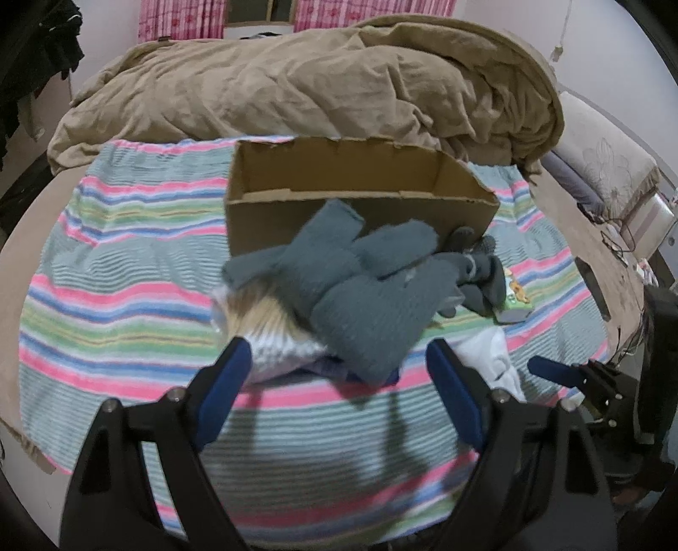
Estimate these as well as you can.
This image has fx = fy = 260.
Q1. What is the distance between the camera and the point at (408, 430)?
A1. 15.2 centimetres

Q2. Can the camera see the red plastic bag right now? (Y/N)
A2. N

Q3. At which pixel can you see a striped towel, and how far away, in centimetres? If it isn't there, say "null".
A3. (119, 263), 18.3 centimetres

